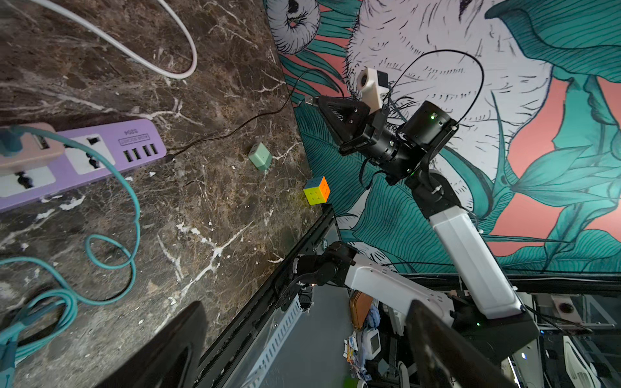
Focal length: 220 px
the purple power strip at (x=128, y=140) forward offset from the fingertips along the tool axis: 0.191 m
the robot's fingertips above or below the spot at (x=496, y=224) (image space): below
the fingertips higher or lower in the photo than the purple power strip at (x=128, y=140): lower
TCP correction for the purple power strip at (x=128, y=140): 0.208 m to the left, 0.019 m up
